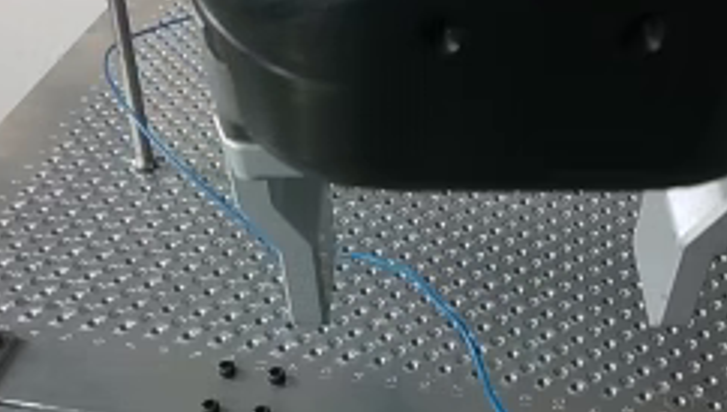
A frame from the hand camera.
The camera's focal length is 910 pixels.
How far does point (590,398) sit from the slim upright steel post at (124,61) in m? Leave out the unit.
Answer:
0.390
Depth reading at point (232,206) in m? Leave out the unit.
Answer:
0.673
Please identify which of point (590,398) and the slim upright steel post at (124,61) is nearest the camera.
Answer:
point (590,398)
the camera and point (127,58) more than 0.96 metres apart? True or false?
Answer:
false
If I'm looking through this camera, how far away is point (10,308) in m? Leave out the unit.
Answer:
0.586
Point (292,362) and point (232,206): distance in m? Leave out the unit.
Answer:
0.163
